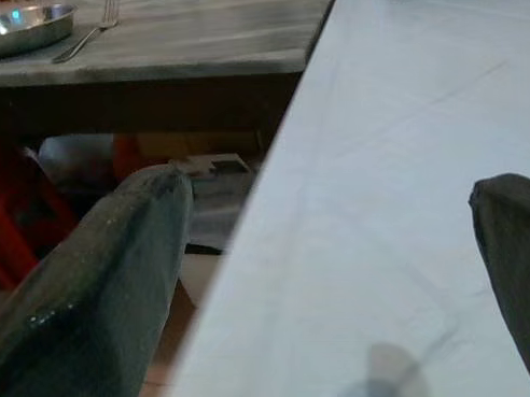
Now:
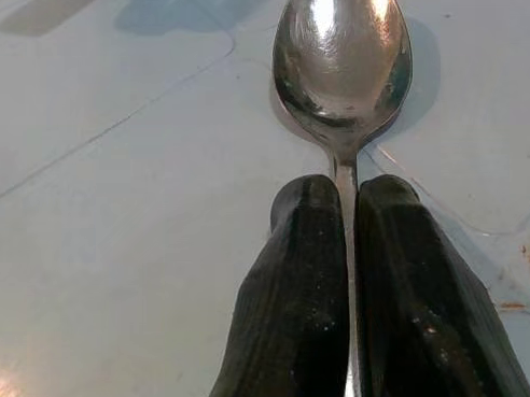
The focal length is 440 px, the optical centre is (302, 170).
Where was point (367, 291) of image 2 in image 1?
on the gripper
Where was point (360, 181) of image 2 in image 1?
out of view
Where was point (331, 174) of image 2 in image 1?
out of view
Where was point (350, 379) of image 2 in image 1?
out of view
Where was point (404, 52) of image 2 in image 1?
out of view
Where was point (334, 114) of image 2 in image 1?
out of view
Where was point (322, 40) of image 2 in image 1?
out of view
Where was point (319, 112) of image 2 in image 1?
out of view
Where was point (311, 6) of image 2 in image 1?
out of view
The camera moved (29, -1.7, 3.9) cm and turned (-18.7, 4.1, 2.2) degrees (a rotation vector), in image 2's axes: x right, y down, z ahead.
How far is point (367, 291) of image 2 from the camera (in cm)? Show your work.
Match in image 1: it moves with the camera, so can't triangulate
Depth by eye ≈ 7.6 cm
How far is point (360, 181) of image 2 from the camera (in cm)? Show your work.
Match in image 1: out of view, so can't triangulate
Depth by eye ≈ 11.8 cm
